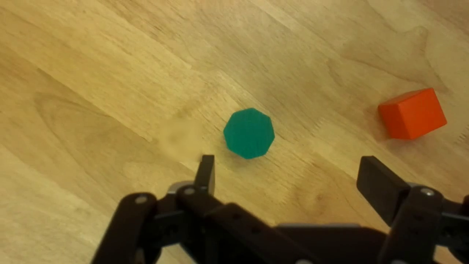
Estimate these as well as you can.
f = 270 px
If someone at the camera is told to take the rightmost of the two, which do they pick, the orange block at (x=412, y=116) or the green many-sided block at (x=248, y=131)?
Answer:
the orange block
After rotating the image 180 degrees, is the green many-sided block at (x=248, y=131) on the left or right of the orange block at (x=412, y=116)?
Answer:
right
